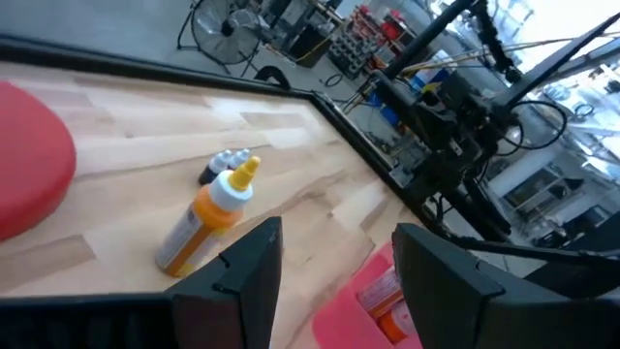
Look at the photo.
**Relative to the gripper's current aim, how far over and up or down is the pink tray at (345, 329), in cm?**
The move is 2.0 cm right and 17.6 cm down.

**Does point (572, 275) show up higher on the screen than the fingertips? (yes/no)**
No.

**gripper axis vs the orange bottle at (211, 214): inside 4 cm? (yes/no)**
no

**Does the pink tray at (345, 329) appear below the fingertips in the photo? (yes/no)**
Yes.

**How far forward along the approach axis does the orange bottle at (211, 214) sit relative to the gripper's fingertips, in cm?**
About 10.1 cm, forward only.

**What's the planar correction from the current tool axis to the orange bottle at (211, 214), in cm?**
The alignment correction needed for the orange bottle at (211, 214) in the gripper's frame is 8.1 cm left and 4.4 cm down.

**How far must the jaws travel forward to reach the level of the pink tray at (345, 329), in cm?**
About 12.8 cm along the axis.

